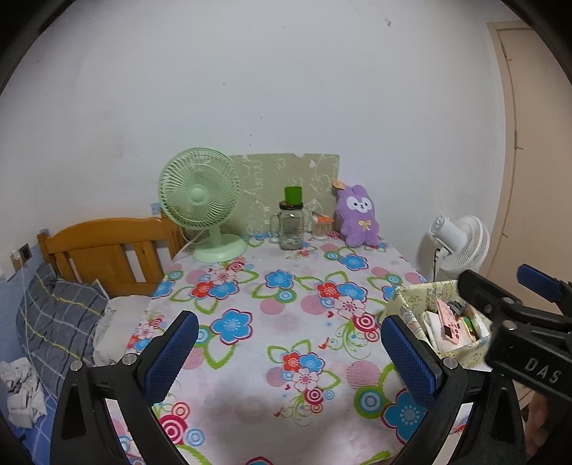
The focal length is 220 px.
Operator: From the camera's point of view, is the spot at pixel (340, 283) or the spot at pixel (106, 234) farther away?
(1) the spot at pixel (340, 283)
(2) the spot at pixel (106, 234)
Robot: (2) the spot at pixel (106, 234)
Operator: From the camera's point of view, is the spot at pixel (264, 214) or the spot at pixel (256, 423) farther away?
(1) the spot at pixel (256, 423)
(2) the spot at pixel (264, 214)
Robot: (2) the spot at pixel (264, 214)
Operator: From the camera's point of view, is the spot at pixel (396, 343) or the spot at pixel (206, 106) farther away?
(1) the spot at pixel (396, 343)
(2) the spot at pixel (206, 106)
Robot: (2) the spot at pixel (206, 106)
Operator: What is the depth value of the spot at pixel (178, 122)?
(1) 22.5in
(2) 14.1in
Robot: (1) 22.5in
